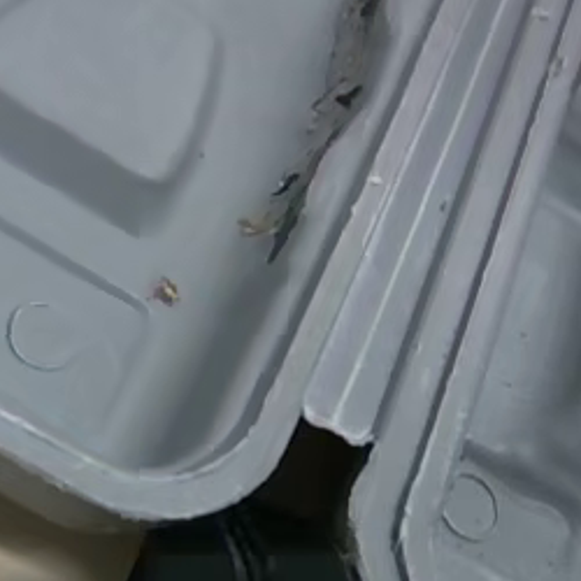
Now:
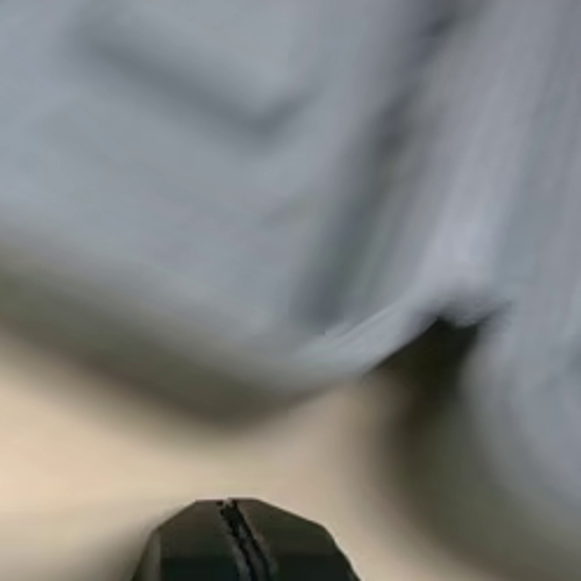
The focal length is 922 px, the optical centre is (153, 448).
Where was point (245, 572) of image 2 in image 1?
on the gripper
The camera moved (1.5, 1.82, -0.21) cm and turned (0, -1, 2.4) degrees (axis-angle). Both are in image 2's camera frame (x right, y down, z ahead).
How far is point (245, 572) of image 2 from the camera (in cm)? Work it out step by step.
Same point in image 1: it moves with the camera, so can't triangulate
Depth by eye ~ 7.7 cm
